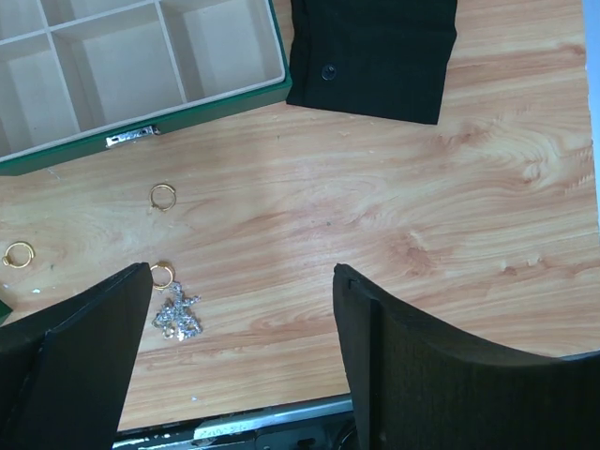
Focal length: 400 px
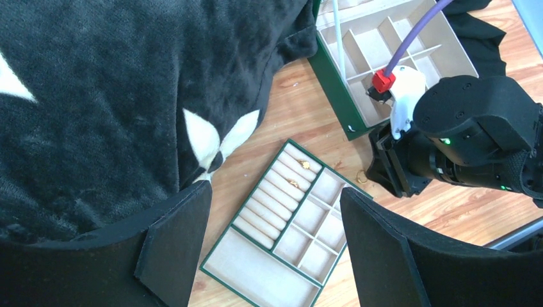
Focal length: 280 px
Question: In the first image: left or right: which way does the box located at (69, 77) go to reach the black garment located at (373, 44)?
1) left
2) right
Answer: 2

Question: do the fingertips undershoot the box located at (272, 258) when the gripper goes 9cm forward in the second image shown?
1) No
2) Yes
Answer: 1

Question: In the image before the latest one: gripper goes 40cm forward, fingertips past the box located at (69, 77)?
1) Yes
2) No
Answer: 1

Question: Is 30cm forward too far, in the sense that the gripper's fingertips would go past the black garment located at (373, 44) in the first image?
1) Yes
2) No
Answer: 1

